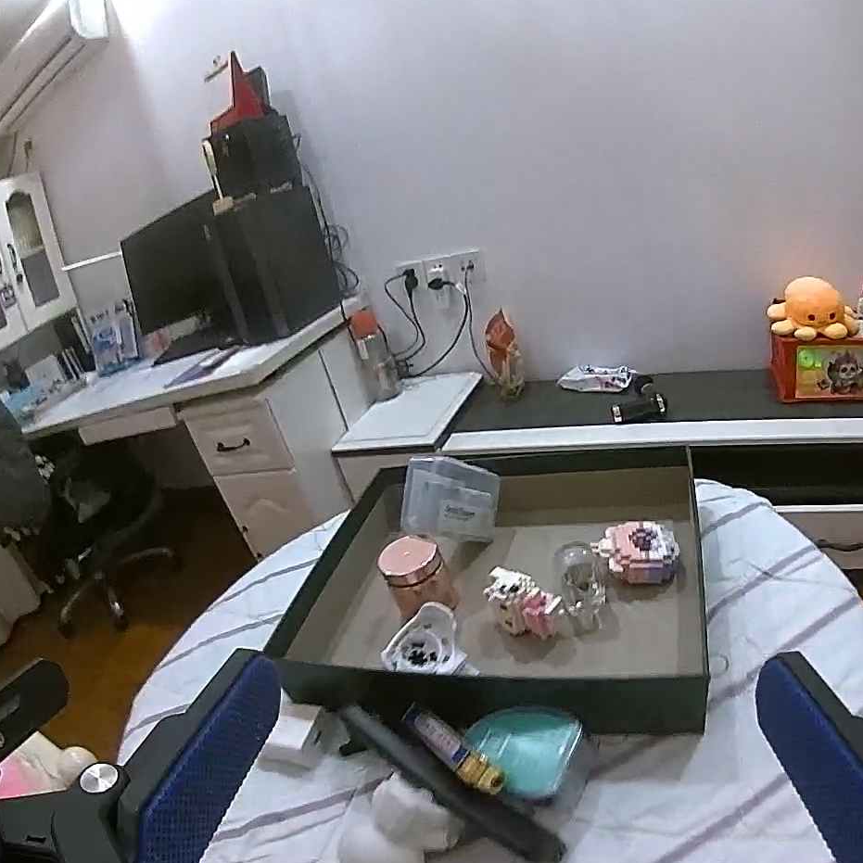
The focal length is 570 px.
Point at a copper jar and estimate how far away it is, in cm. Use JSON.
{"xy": [413, 569], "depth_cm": 39.2}
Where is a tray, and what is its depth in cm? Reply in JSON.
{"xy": [589, 681], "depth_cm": 28.1}
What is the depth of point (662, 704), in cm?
28.3
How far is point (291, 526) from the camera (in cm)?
139.8
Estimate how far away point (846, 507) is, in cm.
109.4
